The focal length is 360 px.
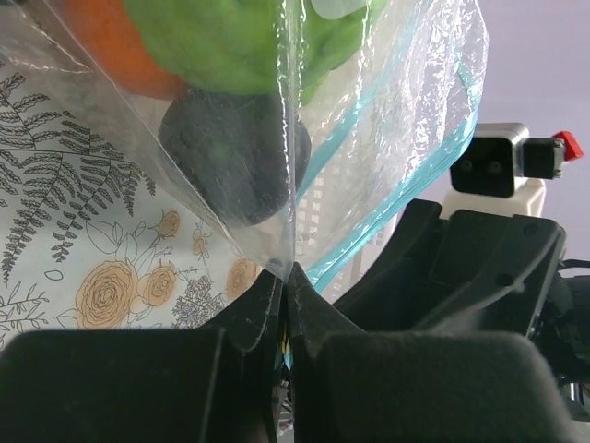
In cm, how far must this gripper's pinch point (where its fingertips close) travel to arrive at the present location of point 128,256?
10.2

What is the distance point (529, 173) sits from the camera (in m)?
0.220

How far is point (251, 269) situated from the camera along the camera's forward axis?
350mm

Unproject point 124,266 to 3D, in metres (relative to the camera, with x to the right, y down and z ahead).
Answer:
(-0.090, 0.023, 0.200)

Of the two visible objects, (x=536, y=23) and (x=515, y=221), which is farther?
(x=536, y=23)

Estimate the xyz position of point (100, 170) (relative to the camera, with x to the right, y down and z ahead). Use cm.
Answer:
(-9.1, -2.7, 17.5)

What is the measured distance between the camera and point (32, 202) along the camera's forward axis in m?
0.147

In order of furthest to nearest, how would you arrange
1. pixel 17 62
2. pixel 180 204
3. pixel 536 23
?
pixel 536 23 > pixel 180 204 > pixel 17 62

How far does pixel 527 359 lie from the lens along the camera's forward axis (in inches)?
1.28

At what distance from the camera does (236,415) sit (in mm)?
43

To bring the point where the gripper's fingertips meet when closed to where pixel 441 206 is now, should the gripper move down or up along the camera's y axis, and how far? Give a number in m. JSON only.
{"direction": "up", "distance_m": 0.030}

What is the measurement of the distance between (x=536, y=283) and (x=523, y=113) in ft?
2.277

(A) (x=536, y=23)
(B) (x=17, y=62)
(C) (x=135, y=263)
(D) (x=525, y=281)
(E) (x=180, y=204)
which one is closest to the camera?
(B) (x=17, y=62)

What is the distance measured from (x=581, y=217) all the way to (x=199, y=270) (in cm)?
74.5

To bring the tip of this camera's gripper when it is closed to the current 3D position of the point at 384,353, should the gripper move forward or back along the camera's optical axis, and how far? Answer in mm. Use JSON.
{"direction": "back", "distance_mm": 117}

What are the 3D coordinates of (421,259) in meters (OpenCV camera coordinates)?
(0.081, 0.021, 0.218)

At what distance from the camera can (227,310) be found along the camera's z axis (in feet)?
0.299

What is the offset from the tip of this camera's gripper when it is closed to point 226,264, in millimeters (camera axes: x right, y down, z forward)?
(-50, 15, 154)

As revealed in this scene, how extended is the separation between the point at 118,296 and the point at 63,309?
3.3 cm

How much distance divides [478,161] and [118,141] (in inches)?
8.29

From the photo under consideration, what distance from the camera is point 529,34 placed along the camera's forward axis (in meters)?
0.724

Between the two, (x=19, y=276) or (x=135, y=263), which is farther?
(x=135, y=263)

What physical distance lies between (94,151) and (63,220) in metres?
0.035

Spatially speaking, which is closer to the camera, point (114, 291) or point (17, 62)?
point (17, 62)

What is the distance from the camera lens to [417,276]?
216 mm

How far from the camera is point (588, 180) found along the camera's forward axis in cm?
67.6

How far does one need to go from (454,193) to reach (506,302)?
0.091 meters
